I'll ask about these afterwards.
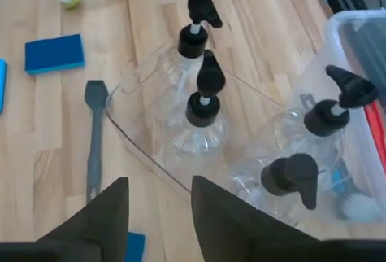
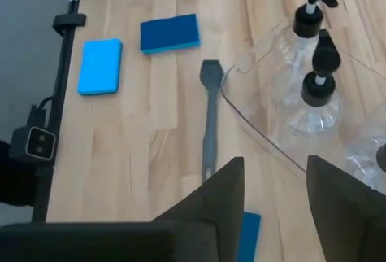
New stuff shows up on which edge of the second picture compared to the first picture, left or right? left
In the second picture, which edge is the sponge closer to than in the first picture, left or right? right
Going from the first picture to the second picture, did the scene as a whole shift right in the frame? yes
